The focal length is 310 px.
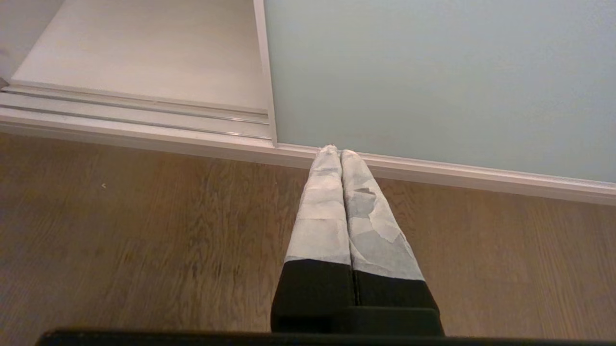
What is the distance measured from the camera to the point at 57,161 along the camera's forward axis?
753mm

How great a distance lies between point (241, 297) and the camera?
0.651m

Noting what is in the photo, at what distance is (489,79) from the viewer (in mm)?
470

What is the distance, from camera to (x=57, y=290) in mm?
636

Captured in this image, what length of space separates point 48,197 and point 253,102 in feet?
1.729

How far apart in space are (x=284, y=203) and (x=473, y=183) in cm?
46.9

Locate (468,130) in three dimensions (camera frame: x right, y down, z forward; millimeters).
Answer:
(305, -84, 589)

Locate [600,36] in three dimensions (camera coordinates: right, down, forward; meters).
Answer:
(0.372, -0.177, 0.392)

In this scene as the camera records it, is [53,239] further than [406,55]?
Yes

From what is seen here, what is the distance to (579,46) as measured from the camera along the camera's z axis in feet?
1.334

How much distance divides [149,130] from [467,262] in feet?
2.620

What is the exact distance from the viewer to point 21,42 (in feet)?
2.516

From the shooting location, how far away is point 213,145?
0.734 metres

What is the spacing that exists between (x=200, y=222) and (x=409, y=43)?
0.564 metres

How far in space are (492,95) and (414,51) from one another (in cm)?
16.9

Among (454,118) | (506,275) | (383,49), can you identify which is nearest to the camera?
(383,49)

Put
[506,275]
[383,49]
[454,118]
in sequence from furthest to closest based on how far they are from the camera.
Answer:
[506,275]
[454,118]
[383,49]

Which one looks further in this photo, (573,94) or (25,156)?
(25,156)

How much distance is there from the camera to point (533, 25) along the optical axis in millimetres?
386

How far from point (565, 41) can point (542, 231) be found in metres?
0.514

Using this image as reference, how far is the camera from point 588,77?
1.485ft

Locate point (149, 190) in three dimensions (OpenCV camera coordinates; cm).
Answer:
(-38.2, 3.7, 73.5)

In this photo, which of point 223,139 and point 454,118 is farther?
point 223,139
